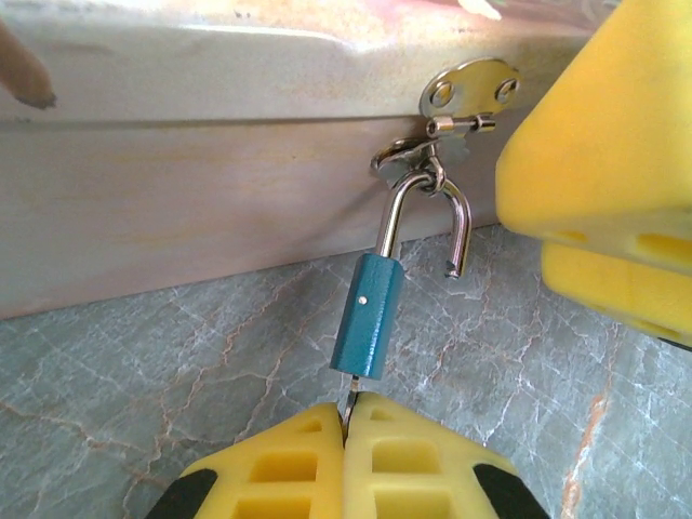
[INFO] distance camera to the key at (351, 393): 8.8 cm.
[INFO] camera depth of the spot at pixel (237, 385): 11.7 cm.
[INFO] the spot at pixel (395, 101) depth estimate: 7.5 cm.
